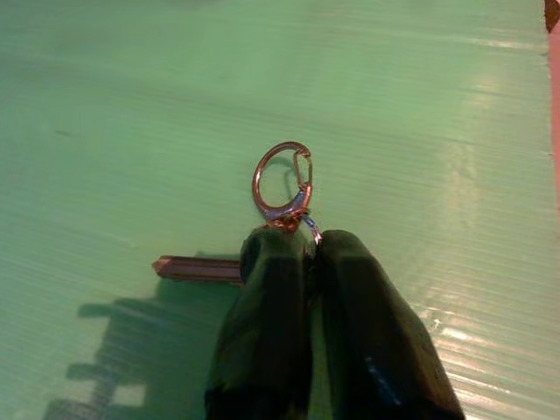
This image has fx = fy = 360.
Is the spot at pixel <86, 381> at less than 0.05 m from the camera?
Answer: No
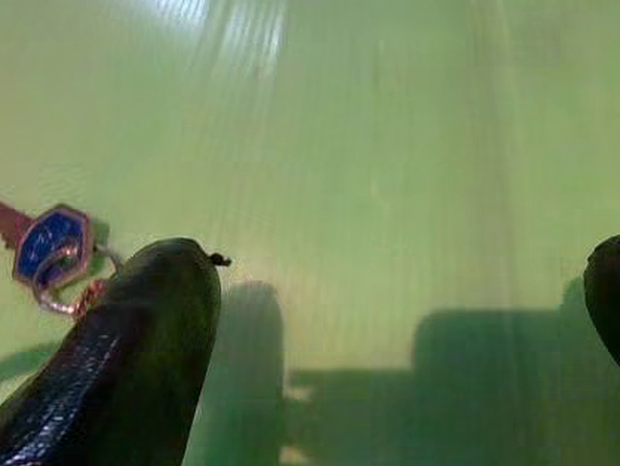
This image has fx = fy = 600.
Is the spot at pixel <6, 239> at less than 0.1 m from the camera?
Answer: No
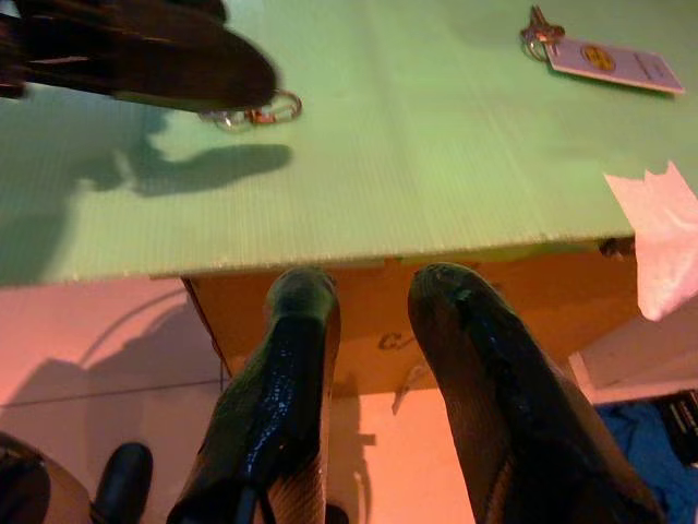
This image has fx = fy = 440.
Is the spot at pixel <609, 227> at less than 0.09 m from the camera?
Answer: No
